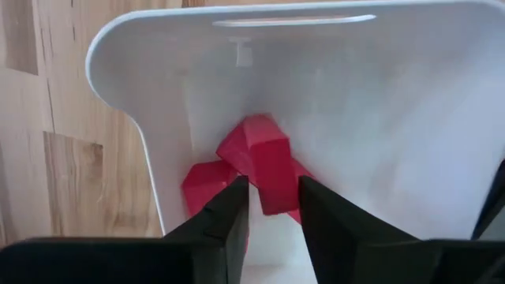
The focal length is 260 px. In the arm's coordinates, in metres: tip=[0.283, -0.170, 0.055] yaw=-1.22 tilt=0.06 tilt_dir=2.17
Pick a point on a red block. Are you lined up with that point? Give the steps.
Red block: pixel (270, 161)
Going straight down, the gripper lands at: (277, 188)
Offset right in the picture ≈ -0.004 m
Offset up in the picture ≈ 0.014 m
Picture right, in the arm's axes = (cos(yaw), sin(yaw)) = (cos(-1.22), sin(-1.22)) = (0.344, -0.939)
Picture up, in the arm's axes = (-sin(yaw), cos(yaw)) = (0.939, 0.344)
Move = offset right × picture right + offset up × picture up = -0.004 × (0.344, -0.939) + 0.014 × (0.939, 0.344) = (0.012, 0.009) m
Goal = tip + move = (0.283, -0.170) + (0.012, 0.009) = (0.295, -0.161) m
Distance to move = √(0.012² + 0.009²) = 0.015 m
Lined up (within 0.02 m)? 0.015 < 0.02, so yes
